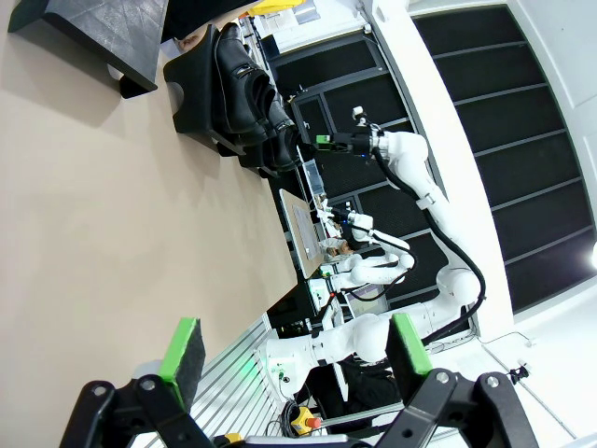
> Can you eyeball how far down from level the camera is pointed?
9 deg.
